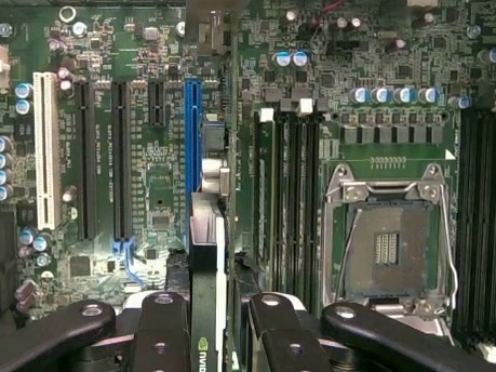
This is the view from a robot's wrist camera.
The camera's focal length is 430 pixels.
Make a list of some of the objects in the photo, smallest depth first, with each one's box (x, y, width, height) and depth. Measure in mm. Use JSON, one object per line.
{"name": "white PCI slot", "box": [32, 72, 29, 157], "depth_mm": 231}
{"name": "blue plastic clip", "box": [112, 240, 13, 16], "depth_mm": 235}
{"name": "blue PCIe slot", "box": [184, 79, 18, 129], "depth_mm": 236}
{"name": "metal CPU socket", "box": [321, 163, 131, 150], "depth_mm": 253}

